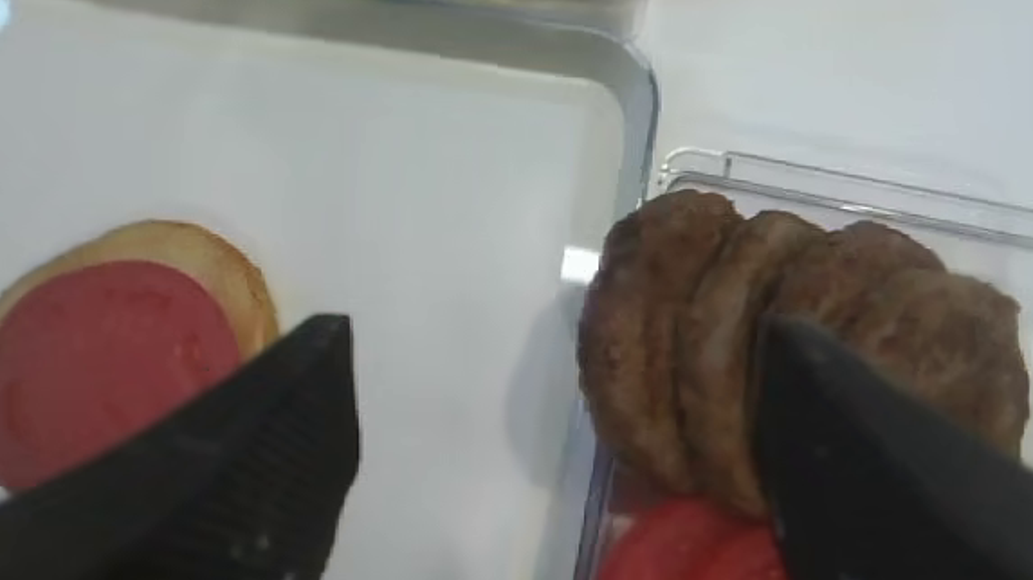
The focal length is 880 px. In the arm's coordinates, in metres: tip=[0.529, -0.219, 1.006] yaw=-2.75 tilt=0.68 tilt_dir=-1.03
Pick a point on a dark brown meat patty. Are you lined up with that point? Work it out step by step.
Dark brown meat patty: at (826, 285)
Spot straight below the gripper: (603, 419)
Offset right in the image ≈ 0.061 m
Offset up in the image ≈ 0.037 m
Image right, in the arm's axes = (cos(yaw), sin(yaw)) = (cos(-2.75), sin(-2.75)) = (-0.924, -0.382)
Image up, in the arm's axes = (-sin(yaw), cos(yaw)) = (0.382, -0.924)
Move = offset right * image right + offset up * image up = 0.061 * (-0.924, -0.382) + 0.037 * (0.382, -0.924) = (-0.042, -0.057) m
Target = tip + move = (0.529, -0.219) + (-0.042, -0.057) = (0.487, -0.276) m
Length of the move = sqrt((-0.042)^2 + (-0.057)^2) = 0.071 m
Lined up (within 0.02 m)? 0.071 >= 0.02, so no
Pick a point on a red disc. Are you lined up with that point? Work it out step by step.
Red disc: at (109, 344)
Spot straight below the gripper: (603, 419)
Offset right in the image ≈ -0.157 m
Offset up in the image ≈ 0.025 m
Image right, in the arm's axes = (cos(yaw), sin(yaw)) = (cos(-2.75), sin(-2.75)) = (-0.924, -0.382)
Image up, in the arm's axes = (-sin(yaw), cos(yaw)) = (0.382, -0.924)
Move = offset right * image right + offset up * image up = -0.157 * (-0.924, -0.382) + 0.025 * (0.382, -0.924) = (0.155, 0.037) m
Target = tip + move = (0.529, -0.219) + (0.155, 0.037) = (0.684, -0.182) m
Length of the move = sqrt(0.155^2 + 0.037^2) = 0.159 m
Lined up (within 0.02 m)? 0.159 >= 0.02, so no
